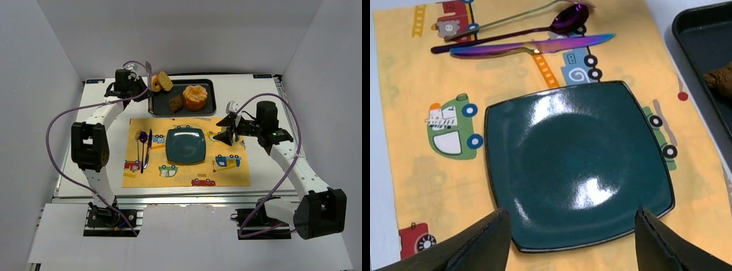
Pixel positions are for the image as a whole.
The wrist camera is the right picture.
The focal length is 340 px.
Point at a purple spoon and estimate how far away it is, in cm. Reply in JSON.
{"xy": [569, 20], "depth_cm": 44.5}
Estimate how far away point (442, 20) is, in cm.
44.8
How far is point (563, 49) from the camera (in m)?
0.444
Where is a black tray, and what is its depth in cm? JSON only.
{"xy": [725, 37], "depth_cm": 47.8}
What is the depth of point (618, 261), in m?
0.345
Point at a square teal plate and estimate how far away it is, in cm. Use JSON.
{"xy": [574, 166], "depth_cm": 36.2}
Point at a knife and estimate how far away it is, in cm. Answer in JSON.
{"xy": [536, 46], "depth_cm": 44.1}
